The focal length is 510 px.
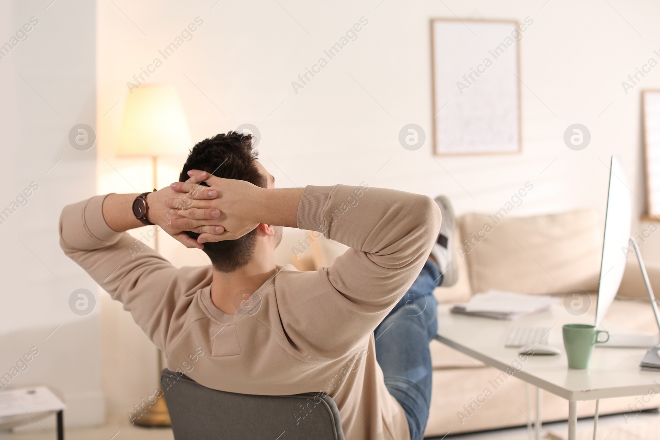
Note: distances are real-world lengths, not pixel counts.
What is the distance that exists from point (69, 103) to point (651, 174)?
11.7ft

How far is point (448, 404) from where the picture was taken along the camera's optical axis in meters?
2.13

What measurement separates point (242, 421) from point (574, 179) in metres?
3.09

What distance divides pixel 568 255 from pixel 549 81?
1.19 metres

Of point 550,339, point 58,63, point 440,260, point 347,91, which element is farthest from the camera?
point 347,91

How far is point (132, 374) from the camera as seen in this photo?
8.75 feet

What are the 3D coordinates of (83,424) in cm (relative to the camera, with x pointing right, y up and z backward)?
(-120, -100, -250)

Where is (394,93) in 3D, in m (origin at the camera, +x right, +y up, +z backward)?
(0.38, 0.75, -3.06)

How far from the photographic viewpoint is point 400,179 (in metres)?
3.09

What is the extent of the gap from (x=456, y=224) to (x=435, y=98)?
799mm

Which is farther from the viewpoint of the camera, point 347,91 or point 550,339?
point 347,91

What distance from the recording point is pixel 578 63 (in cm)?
332

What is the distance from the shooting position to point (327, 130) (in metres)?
2.96

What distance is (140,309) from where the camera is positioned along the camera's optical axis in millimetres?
1052

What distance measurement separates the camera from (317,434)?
2.70ft

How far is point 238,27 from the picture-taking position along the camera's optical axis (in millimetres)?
2812

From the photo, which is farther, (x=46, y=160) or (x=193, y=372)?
(x=46, y=160)

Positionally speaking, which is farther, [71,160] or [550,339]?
[71,160]

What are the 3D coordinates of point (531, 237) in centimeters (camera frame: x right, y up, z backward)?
(111, -10, -282)

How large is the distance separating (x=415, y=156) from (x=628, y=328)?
1757 mm

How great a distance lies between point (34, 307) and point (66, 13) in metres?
1.41

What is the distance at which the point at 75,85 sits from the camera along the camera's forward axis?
2461 mm

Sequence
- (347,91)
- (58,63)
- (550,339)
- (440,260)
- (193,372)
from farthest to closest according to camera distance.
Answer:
(347,91) → (58,63) → (440,260) → (550,339) → (193,372)
